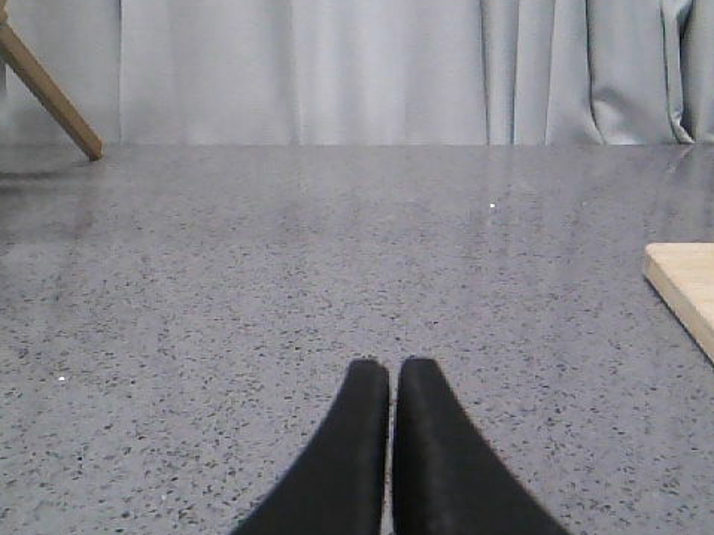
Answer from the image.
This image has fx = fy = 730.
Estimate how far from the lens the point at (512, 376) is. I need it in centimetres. 33.3 centimeters
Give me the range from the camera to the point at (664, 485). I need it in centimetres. 26.4 centimeters
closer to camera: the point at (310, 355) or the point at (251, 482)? the point at (251, 482)
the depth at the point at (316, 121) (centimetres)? 75.5 centimeters
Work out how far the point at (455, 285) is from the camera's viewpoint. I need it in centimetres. 42.6 centimeters
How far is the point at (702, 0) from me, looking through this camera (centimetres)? 66.5 centimeters
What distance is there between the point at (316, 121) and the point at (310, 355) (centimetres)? 44.5 centimeters
